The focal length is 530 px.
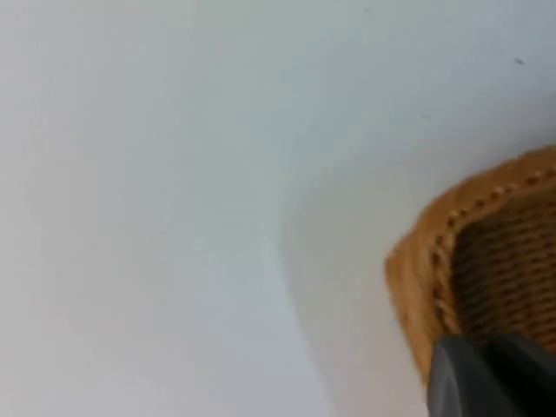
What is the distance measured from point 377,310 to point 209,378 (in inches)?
3.31

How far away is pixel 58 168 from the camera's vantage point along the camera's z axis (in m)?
0.208

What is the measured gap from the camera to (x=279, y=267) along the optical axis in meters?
0.241

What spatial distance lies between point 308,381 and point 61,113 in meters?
0.158

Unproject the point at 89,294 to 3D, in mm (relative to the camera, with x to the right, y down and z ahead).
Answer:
(-77, 31, 216)

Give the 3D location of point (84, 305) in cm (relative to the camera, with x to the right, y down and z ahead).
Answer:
(-7.9, 3.5, 21.5)

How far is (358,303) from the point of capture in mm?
252

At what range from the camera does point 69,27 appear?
205mm

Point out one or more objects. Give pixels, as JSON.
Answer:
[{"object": "basket", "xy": [443, 260]}]

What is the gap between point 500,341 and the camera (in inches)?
4.36

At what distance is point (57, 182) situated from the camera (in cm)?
20.8

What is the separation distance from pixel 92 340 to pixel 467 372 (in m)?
0.163

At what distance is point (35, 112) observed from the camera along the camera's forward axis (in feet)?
0.668

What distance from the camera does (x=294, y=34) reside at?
0.237 metres
